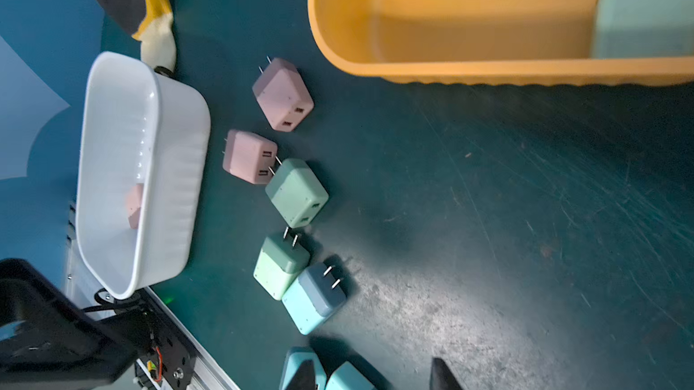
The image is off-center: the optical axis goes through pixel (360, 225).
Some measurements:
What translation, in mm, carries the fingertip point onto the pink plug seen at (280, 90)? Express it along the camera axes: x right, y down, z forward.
(-78, -150, 168)

